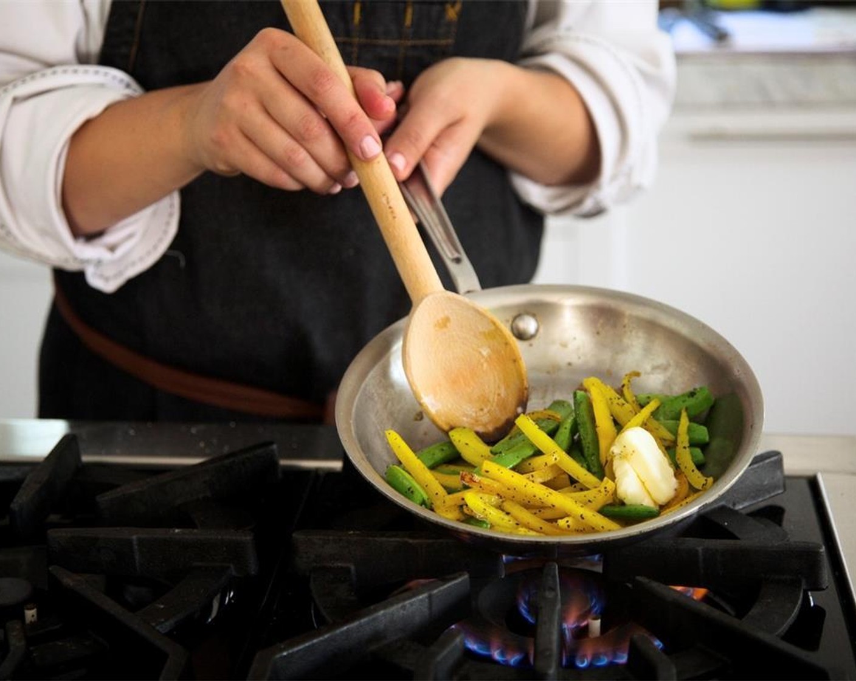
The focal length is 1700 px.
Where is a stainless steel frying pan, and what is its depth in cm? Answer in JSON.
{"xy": [555, 372], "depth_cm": 92.1}
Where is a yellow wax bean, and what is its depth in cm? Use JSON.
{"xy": [547, 497], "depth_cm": 79.0}
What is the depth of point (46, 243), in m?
0.995
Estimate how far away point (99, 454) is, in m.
0.919
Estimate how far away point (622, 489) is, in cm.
78.5
